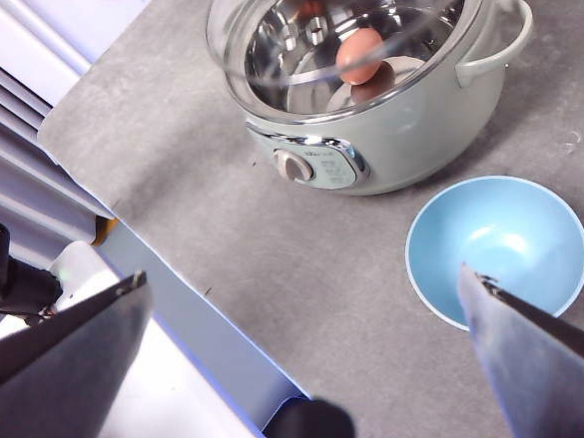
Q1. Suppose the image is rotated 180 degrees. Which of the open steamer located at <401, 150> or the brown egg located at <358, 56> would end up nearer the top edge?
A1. the open steamer

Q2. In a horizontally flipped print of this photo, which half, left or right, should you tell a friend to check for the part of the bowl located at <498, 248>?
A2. left

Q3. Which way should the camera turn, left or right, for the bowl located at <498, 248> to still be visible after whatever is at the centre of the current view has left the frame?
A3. right

